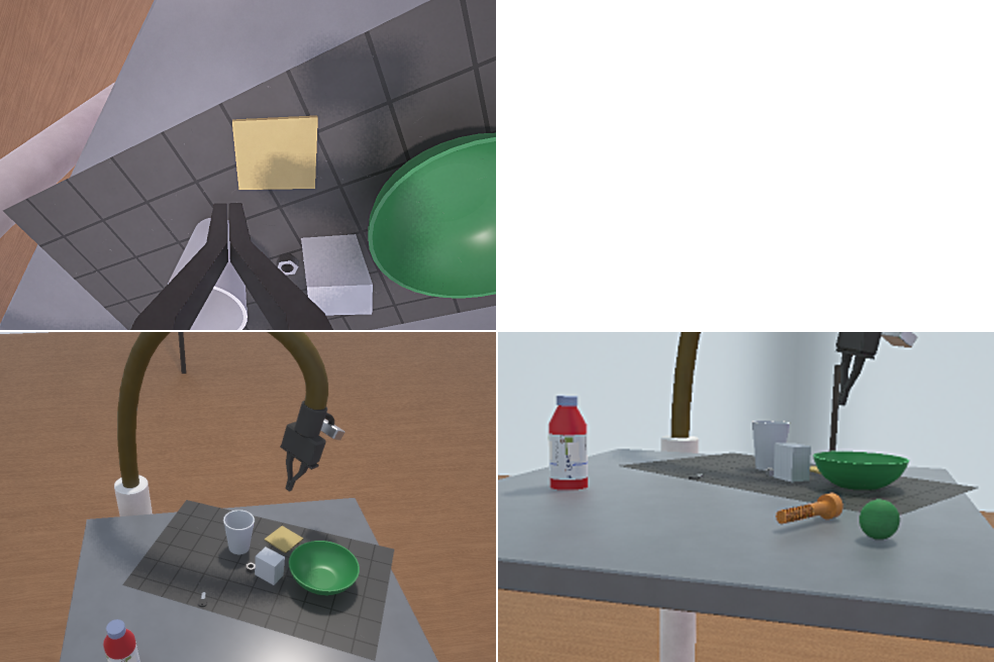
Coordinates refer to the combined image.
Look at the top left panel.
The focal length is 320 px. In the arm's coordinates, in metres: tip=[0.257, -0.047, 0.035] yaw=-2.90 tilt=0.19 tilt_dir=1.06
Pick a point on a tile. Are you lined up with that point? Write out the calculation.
Tile: pixel (275, 153)
Spot straight below the gripper: (244, 116)
Offset right in the picture ≈ 0.027 m
Offset up in the picture ≈ -0.030 m
Picture right, in the arm's axes = (cos(yaw), sin(yaw)) = (cos(-2.90), sin(-2.90)) = (-0.971, -0.239)
Picture up, in the arm's axes = (-sin(yaw), cos(yaw)) = (0.239, -0.971)
Move = offset right × picture right + offset up × picture up = 0.027 × (-0.971, -0.239) + (-0.030) × (0.239, -0.971) = (-0.033, 0.023) m
Target = tip + move = (0.257, -0.047) + (-0.033, 0.023) = (0.224, -0.024) m
Distance to move = √((-0.033)² + 0.023²) = 0.040 m
Lined up (within 0.02 m)? 0.040 ≥ 0.02, so no
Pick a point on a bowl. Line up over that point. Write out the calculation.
Bowl: pixel (469, 217)
Spot straight below the gripper: (244, 116)
Offset right in the picture ≈ 0.195 m
Offset up in the picture ≈ -0.087 m
Picture right, in the arm's axes = (cos(yaw), sin(yaw)) = (cos(-2.90), sin(-2.90)) = (-0.971, -0.239)
Picture up, in the arm's axes = (-sin(yaw), cos(yaw)) = (0.239, -0.971)
Move = offset right × picture right + offset up × picture up = 0.195 × (-0.971, -0.239) + (-0.087) × (0.239, -0.971) = (-0.210, 0.038) m
Target = tip + move = (0.257, -0.047) + (-0.210, 0.038) = (0.047, -0.009) m
Distance to move = √((-0.210)² + 0.038²) = 0.213 m
Already lined up (within 0.02 m)? 0.213 ≥ 0.02, so no
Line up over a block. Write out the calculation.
Block: pixel (337, 274)
Spot straight below the gripper: (244, 116)
Offset right in the picture ≈ 0.082 m
Offset up in the picture ≈ -0.122 m
Picture right, in the arm's axes = (cos(yaw), sin(yaw)) = (cos(-2.90), sin(-2.90)) = (-0.971, -0.239)
Picture up, in the arm's axes = (-sin(yaw), cos(yaw)) = (0.239, -0.971)
Move = offset right × picture right + offset up × picture up = 0.082 × (-0.971, -0.239) + (-0.122) × (0.239, -0.971) = (-0.109, 0.099) m
Target = tip + move = (0.257, -0.047) + (-0.109, 0.099) = (0.148, 0.052) m
Distance to move = √((-0.109)² + 0.099²) = 0.147 m
Already lined up (within 0.02 m)? 0.147 ≥ 0.02, so no
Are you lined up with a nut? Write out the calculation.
Nut: pixel (289, 266)
Spot straight below the gripper: (244, 116)
Offset right in the picture ≈ 0.047 m
Offset up in the picture ≈ -0.165 m
Picture right, in the arm's axes = (cos(yaw), sin(yaw)) = (cos(-2.90), sin(-2.90)) = (-0.971, -0.239)
Picture up, in the arm's axes = (-sin(yaw), cos(yaw)) = (0.239, -0.971)
Move = offset right × picture right + offset up × picture up = 0.047 × (-0.971, -0.239) + (-0.165) × (0.239, -0.971) = (-0.085, 0.149) m
Target = tip + move = (0.257, -0.047) + (-0.085, 0.149) = (0.172, 0.102) m
Distance to move = √((-0.085)² + 0.149²) = 0.172 m
Lined up (within 0.02 m)? 0.172 ≥ 0.02, so no
